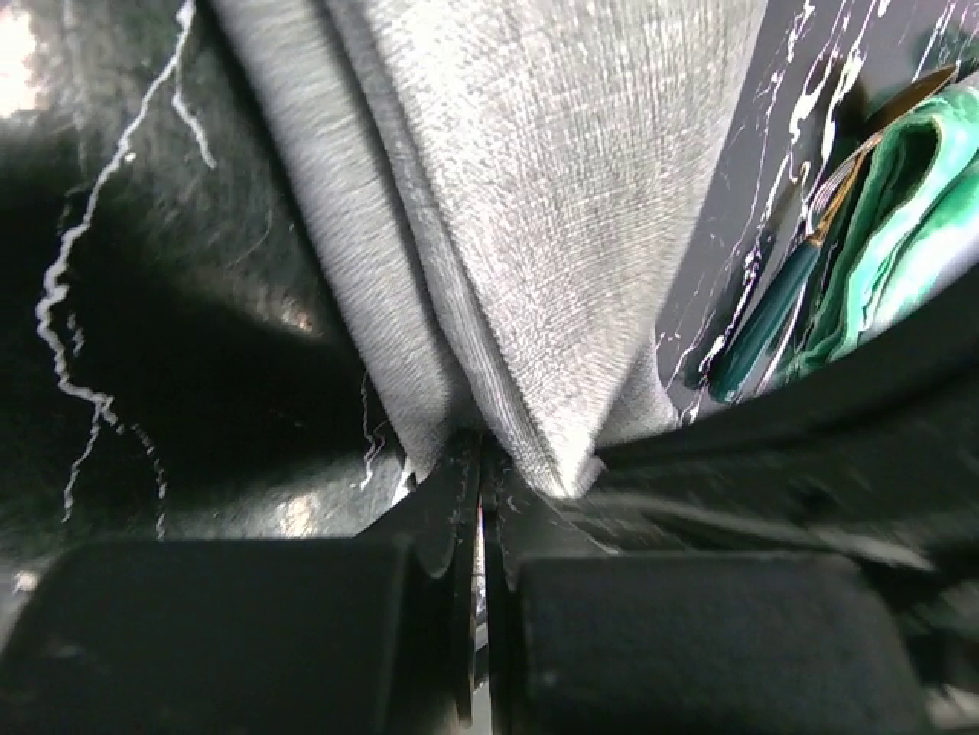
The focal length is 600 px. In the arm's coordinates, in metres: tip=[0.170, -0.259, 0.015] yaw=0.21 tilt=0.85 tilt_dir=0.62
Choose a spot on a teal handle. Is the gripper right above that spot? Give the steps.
Teal handle: pixel (773, 310)
Where the gripper would land: (459, 434)
Offset right in the picture ≈ 0.188 m
Offset up in the picture ≈ -0.024 m, ignoring height (the point only appears above the landing spot because of the viewpoint)
Picture right, in the arm's axes = (cos(yaw), sin(yaw)) = (cos(0.21), sin(0.21)) = (0.978, 0.208)
Picture up, in the arm's axes = (-sin(yaw), cos(yaw)) = (-0.208, 0.978)
Move = offset right × picture right + offset up × picture up = 0.188 × (0.978, 0.208) + (-0.024) × (-0.208, 0.978) = (0.189, 0.016) m
Goal = tip + move = (0.170, -0.259) + (0.189, 0.016) = (0.359, -0.243) m
Length of the move = √(0.189² + 0.016²) = 0.190 m
Lined up (within 0.02 m)? 0.190 ≥ 0.02, so no
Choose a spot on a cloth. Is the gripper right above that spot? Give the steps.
Cloth: pixel (528, 141)
Where the gripper would land: (459, 434)
Offset right in the picture ≈ -0.004 m
Offset up in the picture ≈ 0.077 m
Picture right, in the arm's axes = (cos(yaw), sin(yaw)) = (cos(0.21), sin(0.21)) = (0.978, 0.208)
Picture up, in the arm's axes = (-sin(yaw), cos(yaw)) = (-0.208, 0.978)
Move = offset right × picture right + offset up × picture up = -0.004 × (0.978, 0.208) + 0.077 × (-0.208, 0.978) = (-0.020, 0.074) m
Goal = tip + move = (0.170, -0.259) + (-0.020, 0.074) = (0.150, -0.185) m
Length of the move = √((-0.020)² + 0.074²) = 0.077 m
Lined up (within 0.02 m)? 0.077 ≥ 0.02, so no
